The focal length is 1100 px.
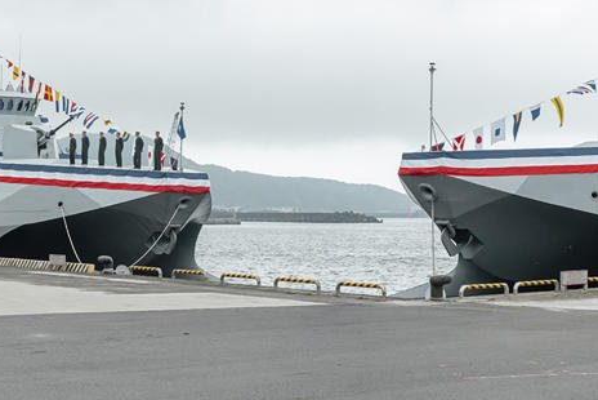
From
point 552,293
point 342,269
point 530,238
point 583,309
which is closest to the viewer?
point 583,309

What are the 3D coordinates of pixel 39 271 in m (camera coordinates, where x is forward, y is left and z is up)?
(31.26, 7.23, -1.99)

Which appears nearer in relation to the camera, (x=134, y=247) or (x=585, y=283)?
(x=585, y=283)

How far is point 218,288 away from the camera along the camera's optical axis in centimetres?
2552

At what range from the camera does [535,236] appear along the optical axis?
29.7 meters

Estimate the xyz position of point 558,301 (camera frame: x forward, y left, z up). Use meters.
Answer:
(22.34, -5.30, -2.07)

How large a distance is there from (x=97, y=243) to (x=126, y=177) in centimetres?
261

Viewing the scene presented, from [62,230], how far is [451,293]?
13.9 metres

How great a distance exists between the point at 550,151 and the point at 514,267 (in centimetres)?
355

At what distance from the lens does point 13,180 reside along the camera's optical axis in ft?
125

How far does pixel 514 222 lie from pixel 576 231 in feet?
5.46

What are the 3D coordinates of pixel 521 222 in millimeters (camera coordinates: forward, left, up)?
(29484, -5980, -609)

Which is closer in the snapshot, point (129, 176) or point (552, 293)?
point (552, 293)

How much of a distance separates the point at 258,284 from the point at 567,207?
27.3 ft

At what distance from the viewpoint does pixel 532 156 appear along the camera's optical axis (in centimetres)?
2881

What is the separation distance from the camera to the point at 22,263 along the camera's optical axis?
35519mm

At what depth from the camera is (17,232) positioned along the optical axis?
1513 inches

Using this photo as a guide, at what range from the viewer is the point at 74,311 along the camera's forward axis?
60.8ft

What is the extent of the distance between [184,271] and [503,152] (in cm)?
1226

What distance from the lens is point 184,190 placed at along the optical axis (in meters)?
38.4

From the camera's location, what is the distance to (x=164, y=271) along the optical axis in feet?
137

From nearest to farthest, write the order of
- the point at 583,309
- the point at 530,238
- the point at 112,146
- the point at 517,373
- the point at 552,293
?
the point at 517,373
the point at 583,309
the point at 552,293
the point at 530,238
the point at 112,146

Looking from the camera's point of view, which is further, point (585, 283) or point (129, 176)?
point (129, 176)
